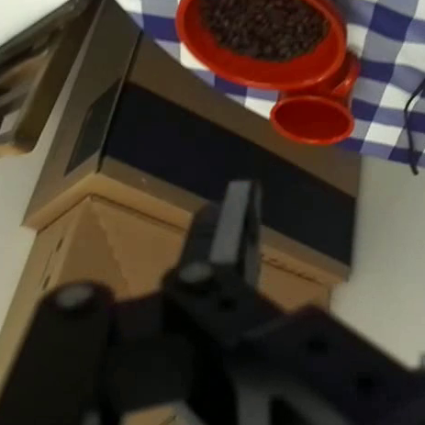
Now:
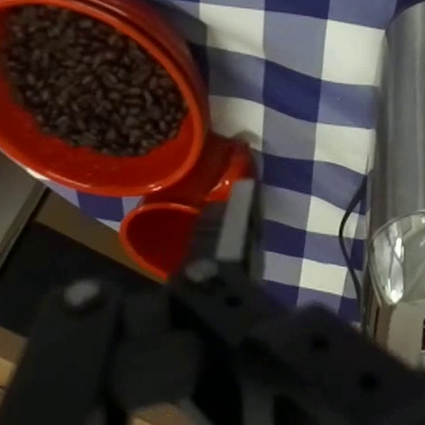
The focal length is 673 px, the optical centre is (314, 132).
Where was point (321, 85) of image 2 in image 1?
[412, 20]
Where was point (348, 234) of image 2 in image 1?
[410, 108]
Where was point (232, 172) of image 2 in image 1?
[350, 75]
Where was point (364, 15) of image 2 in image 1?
out of view
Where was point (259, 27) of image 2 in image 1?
out of view
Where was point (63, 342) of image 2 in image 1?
on the gripper
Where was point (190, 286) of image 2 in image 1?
on the gripper
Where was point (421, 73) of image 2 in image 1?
out of view
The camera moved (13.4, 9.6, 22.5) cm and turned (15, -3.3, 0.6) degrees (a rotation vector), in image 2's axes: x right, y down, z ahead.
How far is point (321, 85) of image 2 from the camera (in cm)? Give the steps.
In image 1: (412, 20)
Lens distortion: small
Corrected for the turn = (412, 20) rotated by (-15, 3.3, -0.6) degrees = (451, 196)
Parallax in x = 451 - 321 = 130 px
Pixels from centre = 451 - 314 = 137 px
Depth = (focal length * move right - pixels from centre * move ahead) / parallax = (673 * 13.4 - 137 * 22.5) / 130 = (9018.2 - 3082.5) / 130 = 5935.7 / 130 = 45.7 cm
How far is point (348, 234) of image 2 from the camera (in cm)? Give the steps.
In image 1: (410, 108)
Lens distortion: small
Corrected for the turn = (410, 108) rotated by (-15, 3.3, -0.6) degrees = (454, 286)
Parallax in x = 454 - 348 = 106 px
Pixels from centre = 454 - 314 = 140 px
Depth = (focal length * move right - pixels from centre * move ahead) / parallax = (673 * 13.4 - 140 * 22.5) / 106 = (9018.2 - 3150) / 106 = 5868.2 / 106 = 55.4 cm
